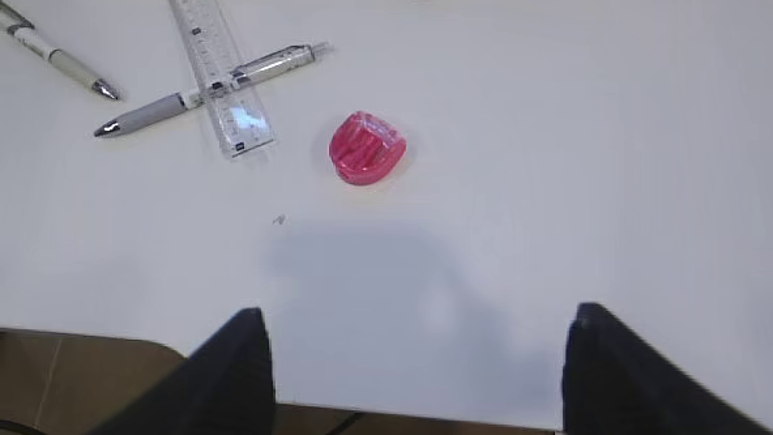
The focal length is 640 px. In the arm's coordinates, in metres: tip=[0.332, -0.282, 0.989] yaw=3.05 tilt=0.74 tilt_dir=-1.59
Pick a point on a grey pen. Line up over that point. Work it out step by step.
Grey pen: at (18, 28)
Where the gripper would land: (434, 368)
Gap right in the picture ≈ -0.264 m
Gap up in the picture ≈ 0.215 m
Picture right, in the arm's axes = (cos(yaw), sin(yaw)) = (cos(3.05), sin(3.05)) = (-0.996, 0.091)
Picture up, in the arm's axes = (-sin(yaw), cos(yaw)) = (-0.091, -0.996)
Move = gap right · picture right + gap up · picture up = -0.264 · (-0.996, 0.091) + 0.215 · (-0.091, -0.996) = (0.243, -0.238) m
Goal = tip + move = (0.332, -0.282) + (0.243, -0.238) = (0.575, -0.520) m
Distance to move = √(0.243² + (-0.238)²) = 0.340 m
Lined up before moving (within 0.02 m)? 0.340 ≥ 0.02, so no
